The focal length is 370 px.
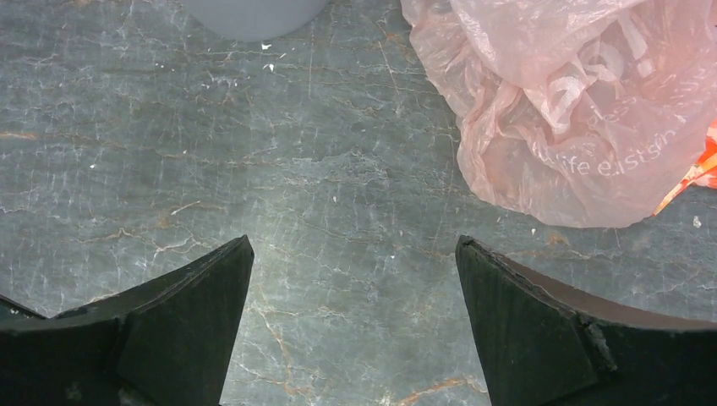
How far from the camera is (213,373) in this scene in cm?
11.1

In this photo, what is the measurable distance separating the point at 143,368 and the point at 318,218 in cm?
28.6

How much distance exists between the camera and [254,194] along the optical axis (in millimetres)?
370

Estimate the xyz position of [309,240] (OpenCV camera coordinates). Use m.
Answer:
(-0.046, 0.036, 0.358)

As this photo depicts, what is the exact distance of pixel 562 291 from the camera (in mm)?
91

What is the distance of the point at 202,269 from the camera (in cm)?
10.6

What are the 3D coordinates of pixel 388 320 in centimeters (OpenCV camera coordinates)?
(3.0, 10.8, 34.1)

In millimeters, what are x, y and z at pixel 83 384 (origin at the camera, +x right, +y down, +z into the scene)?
(-46, 30, 60)

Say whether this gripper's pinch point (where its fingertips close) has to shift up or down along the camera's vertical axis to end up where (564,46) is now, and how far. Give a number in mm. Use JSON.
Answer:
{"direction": "up", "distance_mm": 114}

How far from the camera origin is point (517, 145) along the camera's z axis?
0.283 meters

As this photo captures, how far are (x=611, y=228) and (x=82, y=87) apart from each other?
0.568 metres

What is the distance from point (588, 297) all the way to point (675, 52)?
258 mm

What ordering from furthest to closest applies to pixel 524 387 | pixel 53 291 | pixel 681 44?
pixel 53 291
pixel 681 44
pixel 524 387

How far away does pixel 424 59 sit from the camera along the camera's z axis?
0.329 m

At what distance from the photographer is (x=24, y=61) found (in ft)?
1.369

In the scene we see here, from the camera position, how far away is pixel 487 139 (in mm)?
286

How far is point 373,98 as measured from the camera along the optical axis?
1.218ft

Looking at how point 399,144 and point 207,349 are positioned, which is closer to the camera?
point 207,349

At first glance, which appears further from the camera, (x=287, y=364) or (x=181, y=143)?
(x=181, y=143)

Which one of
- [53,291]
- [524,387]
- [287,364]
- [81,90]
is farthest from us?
[81,90]

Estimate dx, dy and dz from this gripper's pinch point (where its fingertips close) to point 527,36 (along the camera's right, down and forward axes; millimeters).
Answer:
(112, -125, 85)

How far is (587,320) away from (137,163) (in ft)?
1.402

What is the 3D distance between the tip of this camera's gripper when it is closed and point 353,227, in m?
0.206

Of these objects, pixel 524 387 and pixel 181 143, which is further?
pixel 181 143

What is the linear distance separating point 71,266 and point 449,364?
394mm

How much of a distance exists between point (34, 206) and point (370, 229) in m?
0.365

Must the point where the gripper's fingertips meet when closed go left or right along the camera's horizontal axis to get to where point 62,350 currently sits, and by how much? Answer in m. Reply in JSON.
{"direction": "left", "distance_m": 0.043}
